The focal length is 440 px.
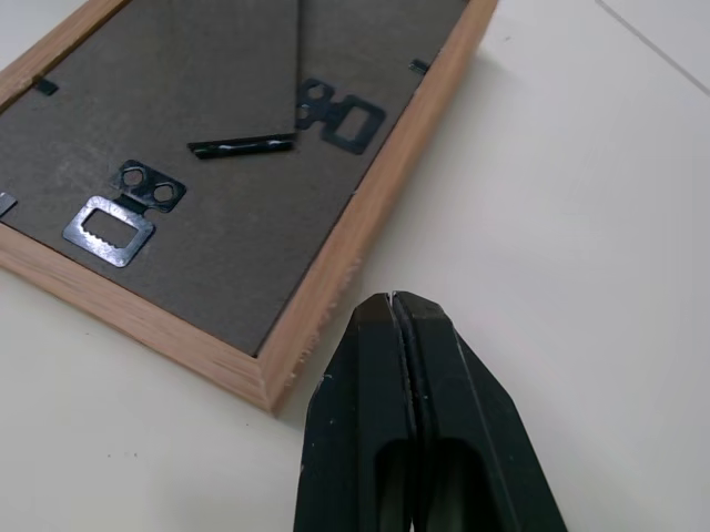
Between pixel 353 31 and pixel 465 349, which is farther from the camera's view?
pixel 353 31

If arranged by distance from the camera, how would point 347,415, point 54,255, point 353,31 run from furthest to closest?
point 353,31
point 54,255
point 347,415

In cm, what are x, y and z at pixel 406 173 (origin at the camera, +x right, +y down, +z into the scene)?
(1.7, -2.7, 12.8)

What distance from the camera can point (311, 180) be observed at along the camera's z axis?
12.1cm

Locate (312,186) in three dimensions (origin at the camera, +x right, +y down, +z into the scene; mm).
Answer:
(-10, -21, 120)

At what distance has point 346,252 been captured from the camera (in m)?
0.110

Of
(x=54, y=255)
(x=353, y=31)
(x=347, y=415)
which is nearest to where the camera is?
(x=347, y=415)

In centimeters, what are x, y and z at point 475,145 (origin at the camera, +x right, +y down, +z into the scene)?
(4.7, -4.4, 16.2)

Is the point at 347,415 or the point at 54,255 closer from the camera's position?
the point at 347,415

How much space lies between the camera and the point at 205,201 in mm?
114

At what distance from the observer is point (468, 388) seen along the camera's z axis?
0.064 meters

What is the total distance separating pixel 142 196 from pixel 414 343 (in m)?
0.081

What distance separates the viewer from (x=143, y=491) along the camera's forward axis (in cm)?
10.0

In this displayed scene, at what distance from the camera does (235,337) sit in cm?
9.8

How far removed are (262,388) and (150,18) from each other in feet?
0.399

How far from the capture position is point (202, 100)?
12.5cm

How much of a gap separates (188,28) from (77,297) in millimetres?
90

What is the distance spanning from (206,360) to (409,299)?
47 millimetres

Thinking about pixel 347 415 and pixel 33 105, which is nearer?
pixel 347 415

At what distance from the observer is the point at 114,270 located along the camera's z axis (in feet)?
0.340

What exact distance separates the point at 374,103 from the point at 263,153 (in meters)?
0.039

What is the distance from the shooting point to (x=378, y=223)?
11.9 cm

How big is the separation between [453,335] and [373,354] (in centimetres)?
1.4
